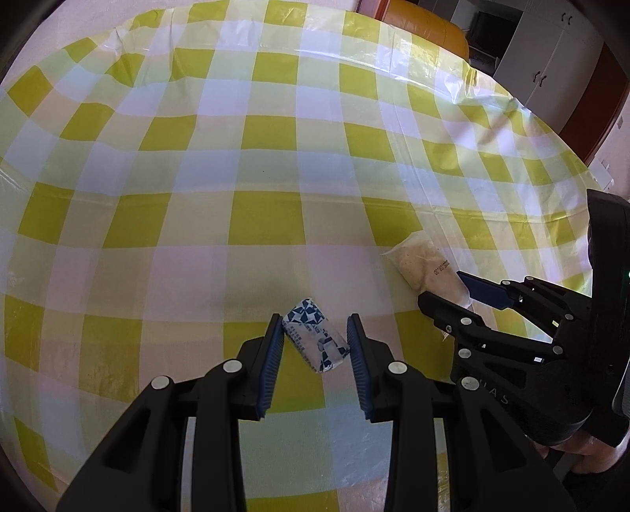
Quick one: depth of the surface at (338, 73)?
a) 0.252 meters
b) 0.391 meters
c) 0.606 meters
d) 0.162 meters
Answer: a) 0.252 meters
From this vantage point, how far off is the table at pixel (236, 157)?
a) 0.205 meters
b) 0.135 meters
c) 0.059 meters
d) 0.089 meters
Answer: a) 0.205 meters
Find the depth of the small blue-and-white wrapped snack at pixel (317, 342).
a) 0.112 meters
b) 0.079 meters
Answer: a) 0.112 meters
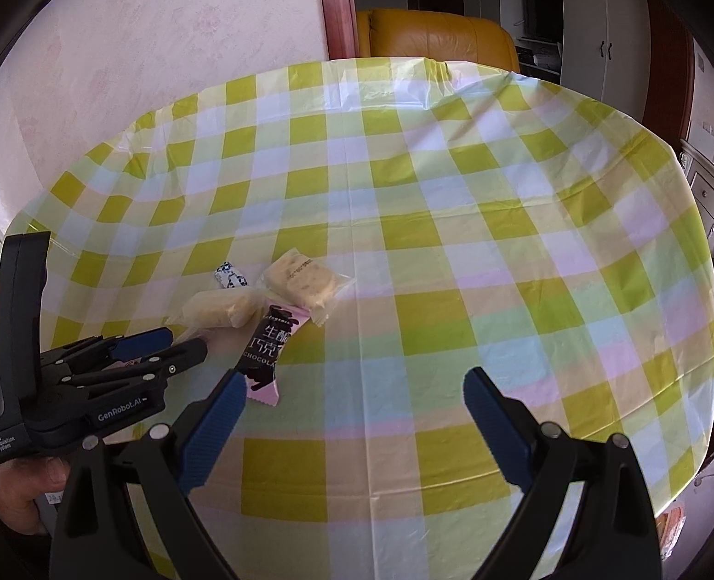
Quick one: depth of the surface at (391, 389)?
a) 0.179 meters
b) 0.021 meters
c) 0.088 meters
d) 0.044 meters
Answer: a) 0.179 meters
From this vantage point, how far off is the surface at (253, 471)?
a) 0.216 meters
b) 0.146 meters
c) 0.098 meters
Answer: b) 0.146 meters
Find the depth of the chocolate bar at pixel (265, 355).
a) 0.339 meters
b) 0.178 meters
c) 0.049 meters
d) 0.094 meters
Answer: b) 0.178 meters
